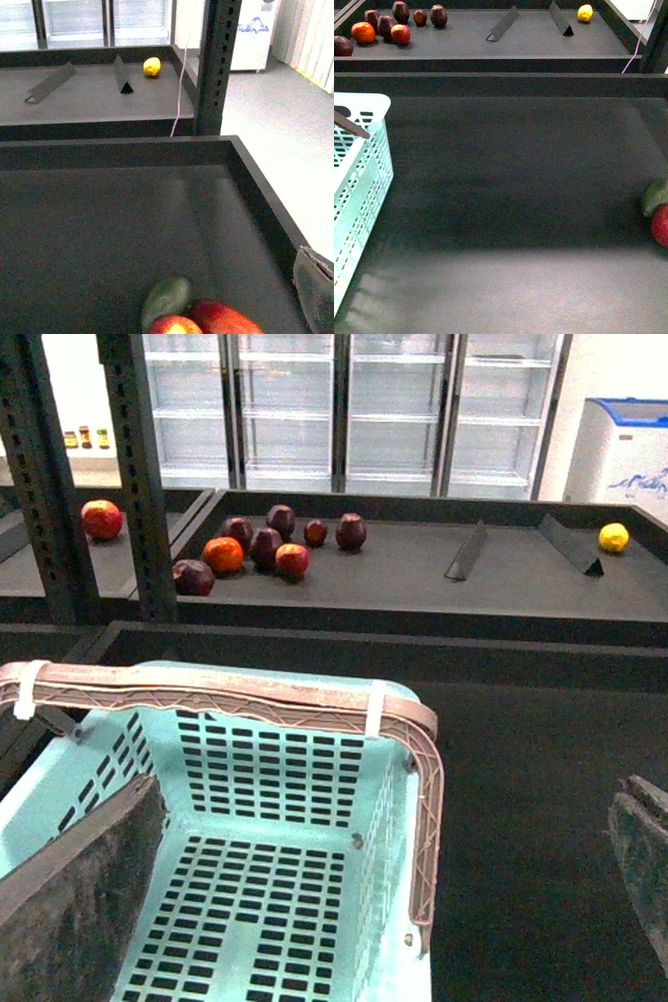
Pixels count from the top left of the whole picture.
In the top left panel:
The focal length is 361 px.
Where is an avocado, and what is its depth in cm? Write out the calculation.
Pixel: (166, 301)
Edge pixels: (141, 313), (191, 284)
Size in pixels = √((191 − 141)² + (313 − 284)²) = 58 px
Real size ≈ 8.7 cm
Depth = focal length × real size ÷ size in pixels = 361 × 8.7 ÷ 58 = 54.1 cm
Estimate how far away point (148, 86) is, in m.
1.364
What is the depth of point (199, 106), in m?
0.866
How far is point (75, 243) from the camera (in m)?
0.683
